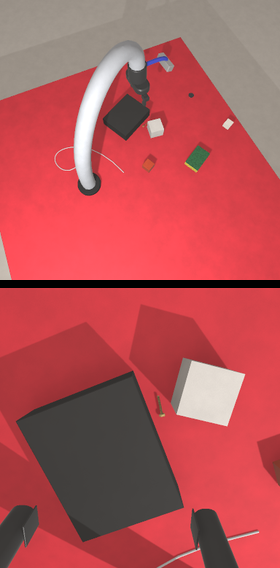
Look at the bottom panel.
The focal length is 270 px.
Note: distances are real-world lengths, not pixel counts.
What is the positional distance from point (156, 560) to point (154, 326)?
322 millimetres

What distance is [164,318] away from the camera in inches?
11.92

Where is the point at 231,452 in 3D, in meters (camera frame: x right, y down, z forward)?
(0.119, 0.032, 0.351)

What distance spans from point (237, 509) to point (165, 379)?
0.682 ft

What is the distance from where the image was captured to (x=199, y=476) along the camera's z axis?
1.184 ft

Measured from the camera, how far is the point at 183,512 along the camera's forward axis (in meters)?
0.377

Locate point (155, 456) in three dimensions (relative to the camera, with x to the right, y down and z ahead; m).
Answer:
(0.017, 0.030, 0.294)

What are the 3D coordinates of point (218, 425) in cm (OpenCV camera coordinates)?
(9.8, -0.3, 34.0)

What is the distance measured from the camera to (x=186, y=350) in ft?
1.027

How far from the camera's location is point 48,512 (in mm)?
377

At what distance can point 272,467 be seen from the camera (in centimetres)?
35.7

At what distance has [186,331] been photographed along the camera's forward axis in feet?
1.007

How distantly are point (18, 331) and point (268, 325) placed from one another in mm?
278

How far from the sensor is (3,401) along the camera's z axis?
0.330 m

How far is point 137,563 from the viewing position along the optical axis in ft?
1.321
